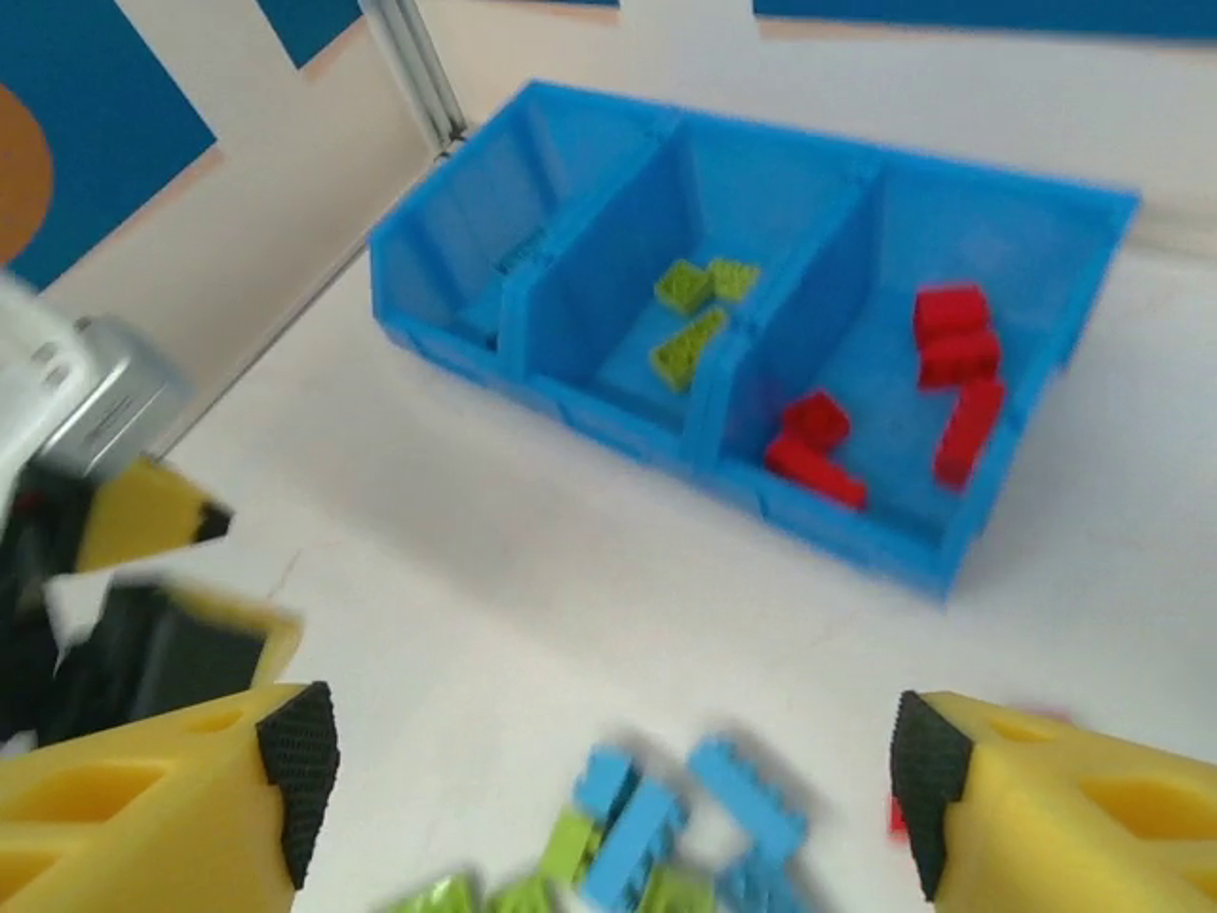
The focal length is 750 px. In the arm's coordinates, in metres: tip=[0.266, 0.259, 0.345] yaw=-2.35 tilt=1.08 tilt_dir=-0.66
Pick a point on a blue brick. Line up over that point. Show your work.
Blue brick: pixel (774, 828)
Going straight down, the gripper lands at: (755, 905)
Error right in the picture: about 0.014 m
Error up in the picture: about 0.029 m
Picture right, in the arm's axes = (cos(yaw), sin(yaw)) = (cos(-2.35), sin(-2.35)) = (-0.703, -0.711)
Picture up, in the arm's axes = (-sin(yaw), cos(yaw)) = (0.711, -0.703)
Move = error right * picture right + error up * picture up = 0.014 * (-0.703, -0.711) + 0.029 * (0.711, -0.703) = (0.011, -0.030) m
Target = tip + move = (0.266, 0.259) + (0.011, -0.030) = (0.277, 0.229) m
Length of the move = sqrt(0.011^2 + (-0.030)^2) = 0.032 m
Lined up before moving (within 0.02 m)? 0.032 >= 0.02, so no
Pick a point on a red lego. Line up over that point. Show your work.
Red lego: pixel (978, 407)
Going straight down, the gripper lands at: (755, 905)
Error right in the picture: about 0.159 m
Error up in the picture: about 0.253 m
Picture right, in the arm's axes = (cos(yaw), sin(yaw)) = (cos(-2.35), sin(-2.35)) = (-0.703, -0.711)
Picture up, in the arm's axes = (-sin(yaw), cos(yaw)) = (0.711, -0.703)
Move = error right * picture right + error up * picture up = 0.159 * (-0.703, -0.711) + 0.253 * (0.711, -0.703) = (0.068, -0.291) m
Target = tip + move = (0.266, 0.259) + (0.068, -0.291) = (0.334, -0.032) m
Length of the move = sqrt(0.068^2 + (-0.291)^2) = 0.299 m
Lined up before moving (within 0.02 m)? 0.299 >= 0.02, so no
